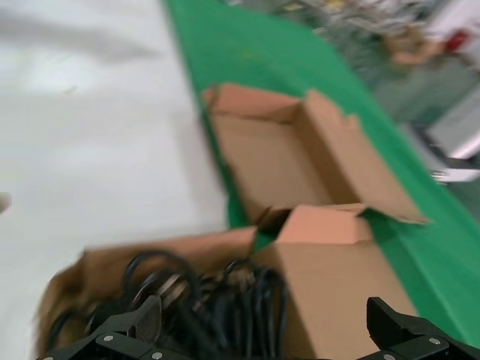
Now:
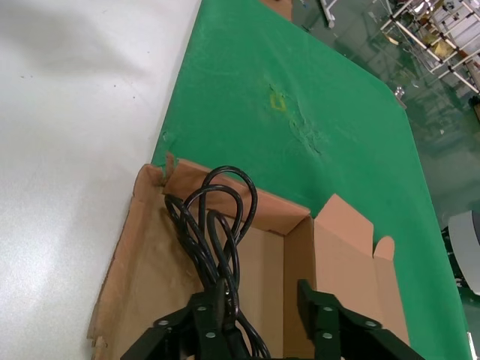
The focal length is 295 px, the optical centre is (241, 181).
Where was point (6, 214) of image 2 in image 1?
[142, 137]
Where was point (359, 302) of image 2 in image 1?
[350, 148]
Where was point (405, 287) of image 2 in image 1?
[373, 142]
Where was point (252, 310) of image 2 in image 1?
[293, 162]
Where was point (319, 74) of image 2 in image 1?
[262, 31]
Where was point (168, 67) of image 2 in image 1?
[171, 47]
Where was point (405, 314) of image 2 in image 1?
[379, 155]
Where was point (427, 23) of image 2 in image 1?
out of view
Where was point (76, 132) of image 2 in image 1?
[147, 91]
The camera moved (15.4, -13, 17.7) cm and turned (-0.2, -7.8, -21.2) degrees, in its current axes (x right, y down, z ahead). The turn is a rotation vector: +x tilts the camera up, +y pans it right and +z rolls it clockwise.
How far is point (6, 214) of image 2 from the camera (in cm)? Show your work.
Match in image 1: (142, 137)
Lens distortion: small
Corrected for the turn = (142, 137) rotated by (0.2, 7.8, 21.2) degrees = (206, 113)
Disparity in x = 206 − 6 = 200 px
Pixels from centre = 206 − 241 = -35 px
Depth = (focal length × move right − pixels from centre × move ahead) ÷ disparity = (295 × 15.4 − (-35) × 17.7) ÷ 200 = (4543 − (-619.5)) ÷ 200 = 5162.5 ÷ 200 = 25.8 cm
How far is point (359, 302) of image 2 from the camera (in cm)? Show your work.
Match in image 1: (350, 148)
Lens distortion: small
Corrected for the turn = (350, 148) rotated by (0.2, 7.8, 21.2) degrees = (403, 197)
Disparity in y = 197 − 302 = -105 px
Pixels from centre = 197 − 181 = 16 px
Depth = (focal length × move down − pixels from centre × move ahead) ÷ disparity = (295 × (-13) − 16 × 17.7) ÷ (-105) = (-3835 − 283.2) ÷ (-105) = -4118.2 ÷ (-105) = 39.2 cm
